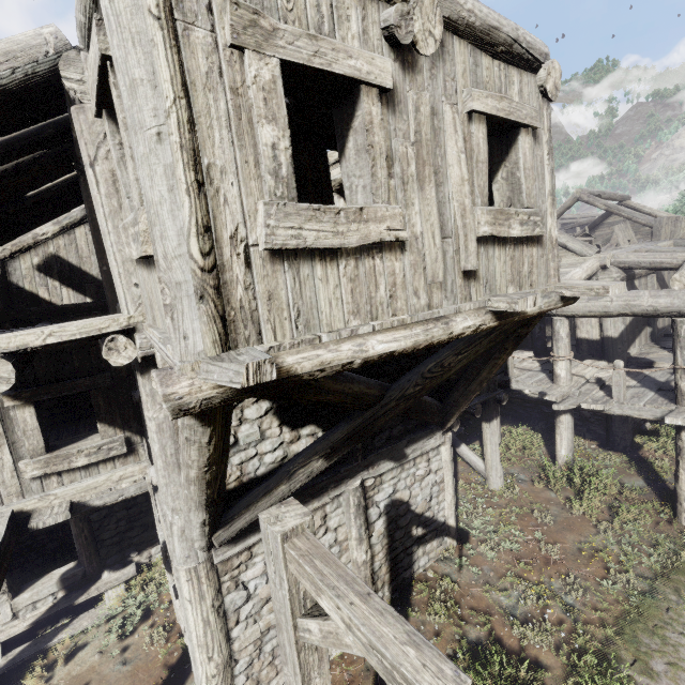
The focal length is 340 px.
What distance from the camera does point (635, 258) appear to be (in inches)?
361

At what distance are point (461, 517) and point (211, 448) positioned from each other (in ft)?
24.8

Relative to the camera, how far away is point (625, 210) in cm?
1628

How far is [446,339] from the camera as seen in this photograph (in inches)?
134

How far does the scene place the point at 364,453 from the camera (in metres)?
5.79

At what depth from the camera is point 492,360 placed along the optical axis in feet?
18.0

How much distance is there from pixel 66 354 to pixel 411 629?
20.4 feet

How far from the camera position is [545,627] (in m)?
5.73

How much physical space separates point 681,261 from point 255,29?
1089cm

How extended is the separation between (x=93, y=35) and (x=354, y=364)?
2.93 metres

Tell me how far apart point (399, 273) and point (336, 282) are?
2.25 feet

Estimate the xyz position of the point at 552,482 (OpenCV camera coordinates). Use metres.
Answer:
(5.26, 3.50, 8.57)

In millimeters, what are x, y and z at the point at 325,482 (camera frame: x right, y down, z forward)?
(-259, 2181, 5348)

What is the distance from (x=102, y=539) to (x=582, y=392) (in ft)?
40.0

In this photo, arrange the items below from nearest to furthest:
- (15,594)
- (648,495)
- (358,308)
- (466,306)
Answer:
(358,308) < (466,306) < (15,594) < (648,495)

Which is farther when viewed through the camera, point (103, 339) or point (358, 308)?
point (103, 339)

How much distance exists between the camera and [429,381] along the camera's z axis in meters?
4.49

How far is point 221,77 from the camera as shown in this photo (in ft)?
6.95

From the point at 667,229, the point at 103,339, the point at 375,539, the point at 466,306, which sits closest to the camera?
the point at 466,306

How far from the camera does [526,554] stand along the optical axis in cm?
708

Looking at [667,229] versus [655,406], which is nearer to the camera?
[655,406]

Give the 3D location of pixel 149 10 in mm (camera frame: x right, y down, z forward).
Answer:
(-1037, -1784, 1839)

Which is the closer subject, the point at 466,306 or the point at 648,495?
the point at 466,306
